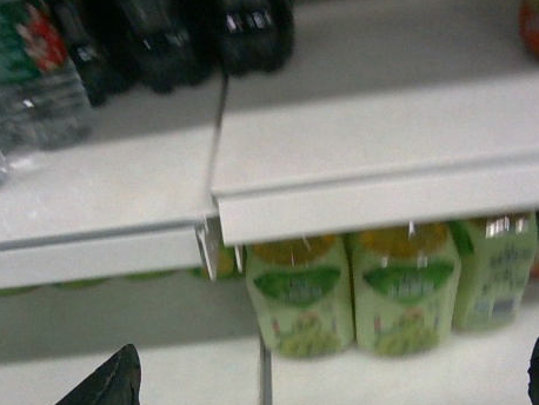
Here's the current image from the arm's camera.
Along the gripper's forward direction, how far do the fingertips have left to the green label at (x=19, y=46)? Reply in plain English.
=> The green label at (x=19, y=46): 28.5cm.
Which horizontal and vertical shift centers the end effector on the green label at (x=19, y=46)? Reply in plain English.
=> The offset is 21.1cm left and 3.0cm up.
